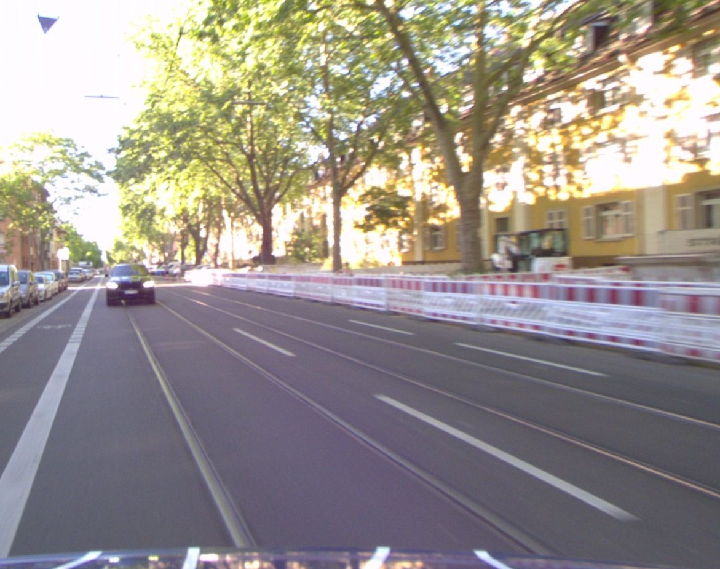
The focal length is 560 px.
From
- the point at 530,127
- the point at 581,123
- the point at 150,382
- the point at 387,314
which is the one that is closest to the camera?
the point at 150,382

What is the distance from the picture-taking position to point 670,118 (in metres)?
27.3

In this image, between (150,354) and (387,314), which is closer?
(150,354)

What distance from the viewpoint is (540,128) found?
33421 mm

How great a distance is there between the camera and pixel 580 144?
103ft

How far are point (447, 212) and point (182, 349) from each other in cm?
3262

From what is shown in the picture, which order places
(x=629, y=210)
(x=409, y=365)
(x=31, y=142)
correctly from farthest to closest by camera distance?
(x=31, y=142), (x=629, y=210), (x=409, y=365)

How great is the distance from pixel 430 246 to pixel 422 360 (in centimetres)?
3360

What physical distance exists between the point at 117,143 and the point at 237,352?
104 ft

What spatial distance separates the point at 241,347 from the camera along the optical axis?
36.3 feet

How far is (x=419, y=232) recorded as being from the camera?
44.5 meters

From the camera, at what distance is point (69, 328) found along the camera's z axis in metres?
13.7

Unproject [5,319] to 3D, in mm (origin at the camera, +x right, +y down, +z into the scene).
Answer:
(-11505, 1212, 15870)

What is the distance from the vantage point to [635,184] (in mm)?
28871

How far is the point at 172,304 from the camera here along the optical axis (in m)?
21.7

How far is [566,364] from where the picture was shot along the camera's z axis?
1030 cm

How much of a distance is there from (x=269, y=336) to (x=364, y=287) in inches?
241

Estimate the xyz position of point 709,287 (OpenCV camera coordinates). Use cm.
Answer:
(585, 3, 1236)

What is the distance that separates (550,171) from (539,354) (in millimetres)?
23745

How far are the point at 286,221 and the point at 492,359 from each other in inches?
2594

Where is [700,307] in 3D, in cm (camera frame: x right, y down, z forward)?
(429, 30, 929)

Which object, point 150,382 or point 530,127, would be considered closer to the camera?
point 150,382
